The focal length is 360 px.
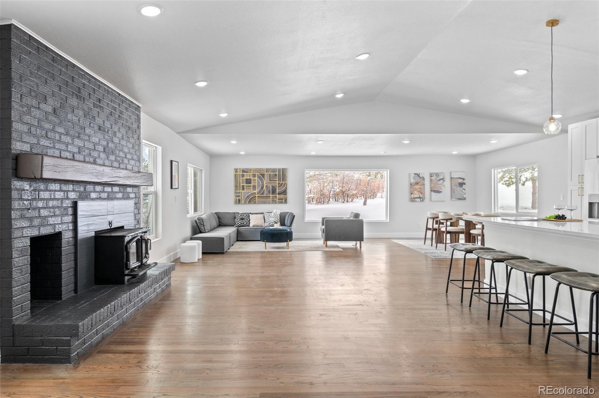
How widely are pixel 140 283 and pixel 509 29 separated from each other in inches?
184

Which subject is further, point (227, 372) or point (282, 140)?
point (282, 140)

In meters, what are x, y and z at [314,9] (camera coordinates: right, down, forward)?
(0.12, -1.56, 2.96)

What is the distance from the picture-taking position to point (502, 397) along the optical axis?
7.02 ft

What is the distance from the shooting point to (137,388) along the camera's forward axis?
7.36ft

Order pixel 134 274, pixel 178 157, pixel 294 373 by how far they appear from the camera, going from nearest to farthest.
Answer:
pixel 294 373, pixel 134 274, pixel 178 157

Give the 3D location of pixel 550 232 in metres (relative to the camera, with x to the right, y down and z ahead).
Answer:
(2.20, 0.29, 3.14)

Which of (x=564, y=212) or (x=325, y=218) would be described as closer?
(x=564, y=212)

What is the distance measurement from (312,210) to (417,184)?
10.6 feet

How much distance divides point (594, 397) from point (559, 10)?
3.15 metres

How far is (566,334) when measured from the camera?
2.96 meters

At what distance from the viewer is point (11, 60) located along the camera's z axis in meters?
2.54

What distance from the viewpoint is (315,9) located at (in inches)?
116

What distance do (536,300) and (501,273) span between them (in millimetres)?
607

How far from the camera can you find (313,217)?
34.8 feet

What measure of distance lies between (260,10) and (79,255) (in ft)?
9.04

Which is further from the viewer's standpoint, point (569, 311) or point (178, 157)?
point (178, 157)

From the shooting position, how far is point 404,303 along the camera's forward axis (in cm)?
402

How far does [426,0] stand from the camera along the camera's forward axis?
10.4 feet

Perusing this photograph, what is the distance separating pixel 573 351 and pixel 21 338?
163 inches

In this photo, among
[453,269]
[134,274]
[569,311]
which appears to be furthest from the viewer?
[453,269]

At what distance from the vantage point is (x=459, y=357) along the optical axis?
8.77 ft

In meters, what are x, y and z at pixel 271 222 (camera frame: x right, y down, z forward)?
(-0.77, 0.64, 9.73)
